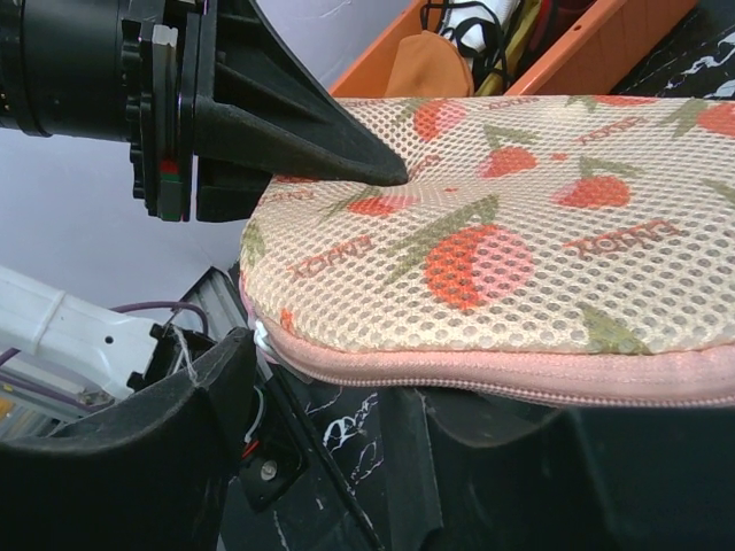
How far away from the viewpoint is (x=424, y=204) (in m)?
0.147

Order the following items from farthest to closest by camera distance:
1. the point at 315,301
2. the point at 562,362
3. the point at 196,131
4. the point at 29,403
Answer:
the point at 29,403
the point at 196,131
the point at 315,301
the point at 562,362

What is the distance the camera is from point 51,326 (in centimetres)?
37.8

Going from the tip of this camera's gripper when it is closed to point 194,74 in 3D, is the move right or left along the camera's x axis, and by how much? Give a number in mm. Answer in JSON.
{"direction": "left", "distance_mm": 39}

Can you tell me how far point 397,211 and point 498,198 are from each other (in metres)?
0.029

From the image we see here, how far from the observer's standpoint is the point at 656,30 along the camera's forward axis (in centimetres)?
46.1

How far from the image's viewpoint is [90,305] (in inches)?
15.90

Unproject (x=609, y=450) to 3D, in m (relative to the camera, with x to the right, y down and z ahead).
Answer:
(0.016, 0.011, 0.033)

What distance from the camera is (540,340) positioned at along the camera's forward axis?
0.096 metres

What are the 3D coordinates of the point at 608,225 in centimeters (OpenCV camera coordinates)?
(5.7, -1.2, 12.1)

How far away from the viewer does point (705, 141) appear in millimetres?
149

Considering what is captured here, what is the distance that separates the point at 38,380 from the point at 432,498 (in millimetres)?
777

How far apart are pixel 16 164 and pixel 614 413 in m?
0.711

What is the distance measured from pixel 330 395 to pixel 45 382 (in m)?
0.468

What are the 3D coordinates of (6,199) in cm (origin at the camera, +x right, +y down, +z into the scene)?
(-44.6, -9.4, 58.4)

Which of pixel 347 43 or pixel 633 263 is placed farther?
pixel 347 43

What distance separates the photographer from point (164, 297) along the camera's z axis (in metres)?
0.740

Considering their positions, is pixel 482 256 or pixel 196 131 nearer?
pixel 482 256

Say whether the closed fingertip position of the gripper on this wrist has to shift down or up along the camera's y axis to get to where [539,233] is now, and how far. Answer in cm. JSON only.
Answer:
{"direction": "up", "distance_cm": 2.9}

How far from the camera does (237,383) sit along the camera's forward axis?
0.366 feet

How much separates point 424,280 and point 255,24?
13.6 cm

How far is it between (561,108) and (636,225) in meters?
0.091

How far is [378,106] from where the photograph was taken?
8.54 inches

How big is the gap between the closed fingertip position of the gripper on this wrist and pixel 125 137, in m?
0.106

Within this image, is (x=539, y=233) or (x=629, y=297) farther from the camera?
(x=539, y=233)

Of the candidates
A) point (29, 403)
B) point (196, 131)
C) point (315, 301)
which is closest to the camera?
point (315, 301)

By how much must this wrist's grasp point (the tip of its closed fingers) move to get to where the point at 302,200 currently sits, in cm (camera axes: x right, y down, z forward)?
(-0.5, -4.4, 1.4)
